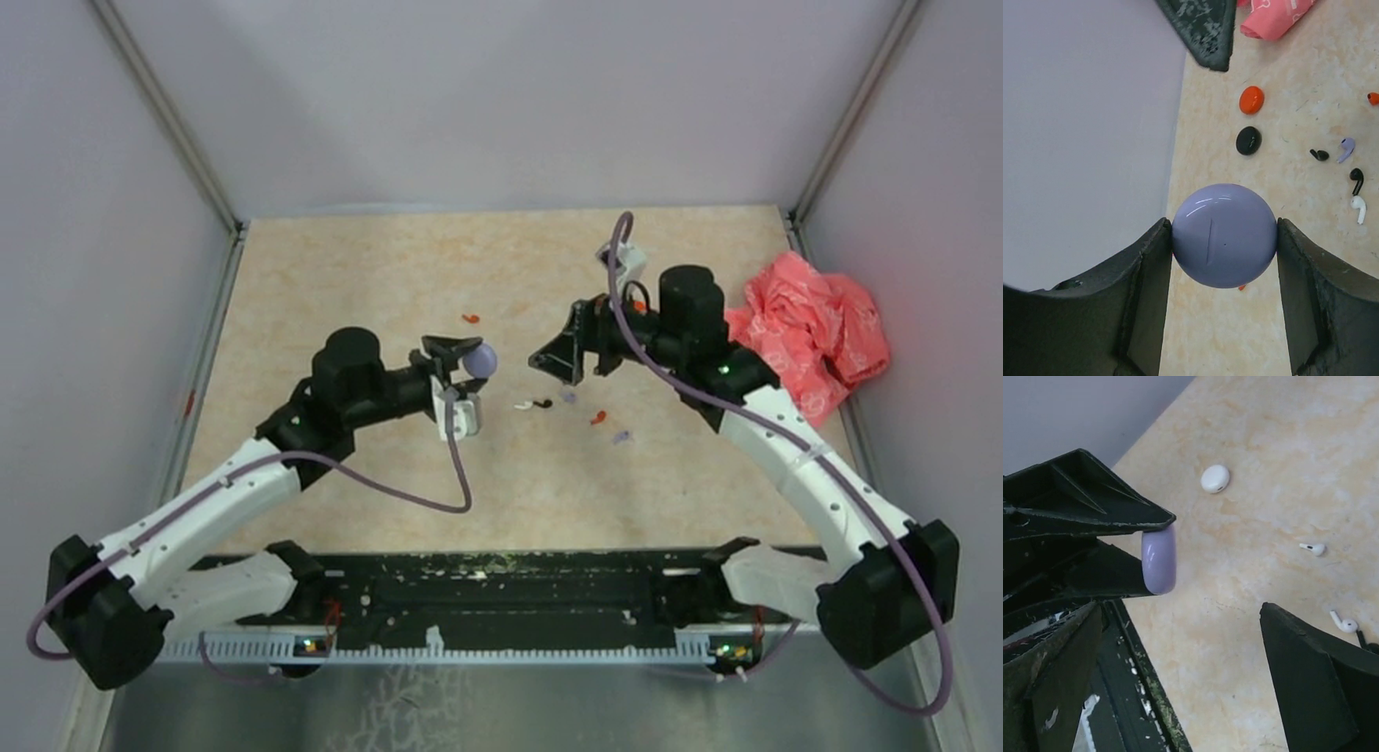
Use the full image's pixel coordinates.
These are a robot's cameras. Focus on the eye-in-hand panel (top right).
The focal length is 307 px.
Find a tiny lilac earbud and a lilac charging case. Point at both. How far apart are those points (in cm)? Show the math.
Tiny lilac earbud: at (1346, 148), depth ≈ 37.6 cm
Lilac charging case: at (1222, 236), depth ≈ 12.9 cm
Gap in the image plane ≈ 16.6 cm
Depth gap = 37.6 - 12.9 = 24.7 cm
Total distance = √(gap in the image plane² + depth gap²) = √(16.6² + 24.7²) = 29.8 cm
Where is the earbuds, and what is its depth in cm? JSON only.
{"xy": [1359, 208], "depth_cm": 35.1}
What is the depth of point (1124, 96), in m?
0.680
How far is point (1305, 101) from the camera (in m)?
0.449
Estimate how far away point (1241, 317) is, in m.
0.456
